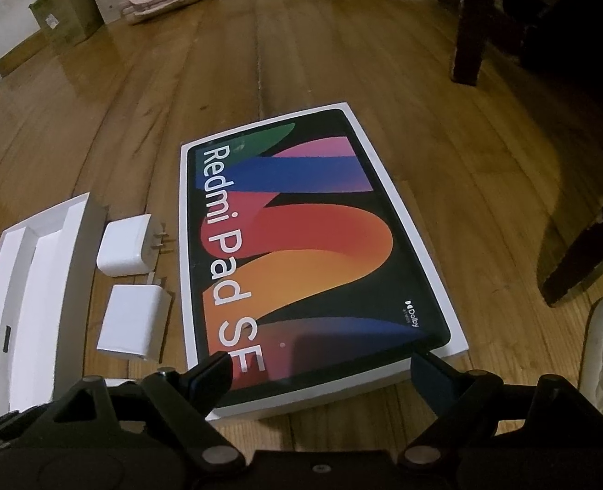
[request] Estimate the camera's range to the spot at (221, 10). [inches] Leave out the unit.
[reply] 28.8
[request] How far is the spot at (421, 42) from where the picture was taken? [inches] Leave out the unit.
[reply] 20.0
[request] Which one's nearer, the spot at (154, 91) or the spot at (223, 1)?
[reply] spot at (154, 91)
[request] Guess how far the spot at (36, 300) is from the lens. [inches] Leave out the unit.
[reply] 11.7
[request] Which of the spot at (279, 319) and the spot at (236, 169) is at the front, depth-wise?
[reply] spot at (279, 319)
